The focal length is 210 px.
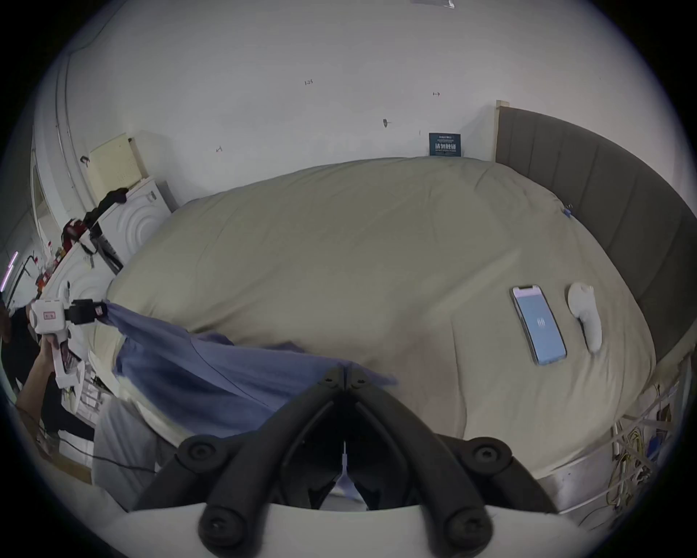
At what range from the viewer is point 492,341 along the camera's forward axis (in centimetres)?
23.5

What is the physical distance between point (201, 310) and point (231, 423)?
0.870 ft

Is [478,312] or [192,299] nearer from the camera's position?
[478,312]

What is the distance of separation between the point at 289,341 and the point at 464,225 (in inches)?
16.64

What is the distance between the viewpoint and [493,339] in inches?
9.28

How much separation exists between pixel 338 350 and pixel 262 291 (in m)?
0.194

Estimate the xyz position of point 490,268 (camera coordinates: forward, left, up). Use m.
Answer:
(0.315, -0.254, 0.020)

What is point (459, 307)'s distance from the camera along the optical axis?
0.925 ft

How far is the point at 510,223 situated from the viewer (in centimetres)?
38.2

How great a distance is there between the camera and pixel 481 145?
80.3 centimetres

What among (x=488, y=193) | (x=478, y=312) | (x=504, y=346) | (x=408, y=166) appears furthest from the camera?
(x=408, y=166)

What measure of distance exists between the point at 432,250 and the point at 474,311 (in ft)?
0.484

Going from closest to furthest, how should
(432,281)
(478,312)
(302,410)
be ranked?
(302,410) → (478,312) → (432,281)

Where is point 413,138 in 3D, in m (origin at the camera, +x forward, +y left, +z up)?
(0.858, -0.328, 0.715)

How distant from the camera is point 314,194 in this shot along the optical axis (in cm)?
64.7

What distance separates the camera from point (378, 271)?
1.176ft

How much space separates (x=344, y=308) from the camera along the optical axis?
0.316m

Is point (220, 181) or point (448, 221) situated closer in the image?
point (448, 221)

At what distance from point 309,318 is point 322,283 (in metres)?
0.072

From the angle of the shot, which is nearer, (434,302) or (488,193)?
(434,302)

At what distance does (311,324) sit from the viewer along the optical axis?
30.5 cm

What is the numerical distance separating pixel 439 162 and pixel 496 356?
842 millimetres

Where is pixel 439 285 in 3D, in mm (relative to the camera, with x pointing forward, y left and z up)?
(314, -147, -10)
